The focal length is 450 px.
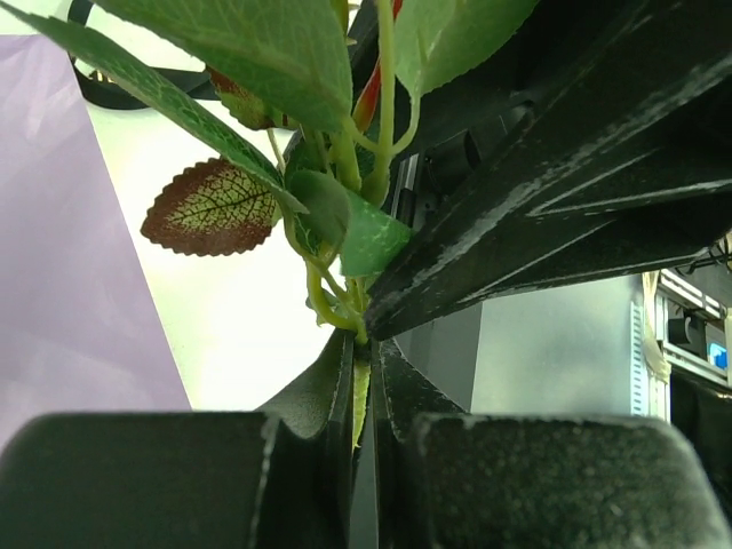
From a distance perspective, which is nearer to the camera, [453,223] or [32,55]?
[453,223]

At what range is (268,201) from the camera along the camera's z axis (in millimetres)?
111

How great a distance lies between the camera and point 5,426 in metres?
0.269

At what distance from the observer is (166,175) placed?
34.6cm

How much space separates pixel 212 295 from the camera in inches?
13.85

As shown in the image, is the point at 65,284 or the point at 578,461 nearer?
the point at 578,461

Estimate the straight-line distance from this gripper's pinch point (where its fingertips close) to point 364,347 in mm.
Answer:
21

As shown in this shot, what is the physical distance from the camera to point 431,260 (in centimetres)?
8.3

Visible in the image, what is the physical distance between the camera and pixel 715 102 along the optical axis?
0.084m

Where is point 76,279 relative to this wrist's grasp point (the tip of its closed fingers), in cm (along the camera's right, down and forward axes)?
(-19.4, -1.8, 14.8)

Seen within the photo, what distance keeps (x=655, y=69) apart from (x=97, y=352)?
1.100 ft

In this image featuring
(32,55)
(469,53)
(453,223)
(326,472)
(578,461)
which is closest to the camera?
(578,461)

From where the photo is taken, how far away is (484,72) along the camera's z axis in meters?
0.117

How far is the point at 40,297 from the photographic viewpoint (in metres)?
0.286

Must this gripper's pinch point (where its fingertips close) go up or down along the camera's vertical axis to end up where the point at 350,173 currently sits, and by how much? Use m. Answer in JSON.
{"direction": "up", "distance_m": 0.043}

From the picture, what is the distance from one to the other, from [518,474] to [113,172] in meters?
0.367

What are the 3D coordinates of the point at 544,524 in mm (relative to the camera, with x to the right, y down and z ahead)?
(11, 16, 29)

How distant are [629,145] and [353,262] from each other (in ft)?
0.193

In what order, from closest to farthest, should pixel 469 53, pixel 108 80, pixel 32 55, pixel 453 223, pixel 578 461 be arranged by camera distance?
1. pixel 578 461
2. pixel 453 223
3. pixel 469 53
4. pixel 32 55
5. pixel 108 80

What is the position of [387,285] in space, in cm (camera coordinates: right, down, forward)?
(0.4, 0.1, 9.3)

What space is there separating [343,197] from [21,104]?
30.4 cm

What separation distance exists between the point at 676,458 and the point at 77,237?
348 mm

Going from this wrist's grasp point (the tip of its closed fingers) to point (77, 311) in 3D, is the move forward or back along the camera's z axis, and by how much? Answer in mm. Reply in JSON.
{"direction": "forward", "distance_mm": 147}

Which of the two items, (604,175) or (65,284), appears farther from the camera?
(65,284)

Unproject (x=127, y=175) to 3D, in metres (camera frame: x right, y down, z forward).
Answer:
(-0.179, -0.079, 0.331)

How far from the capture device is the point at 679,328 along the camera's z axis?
792 mm

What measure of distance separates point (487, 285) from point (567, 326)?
0.576 meters
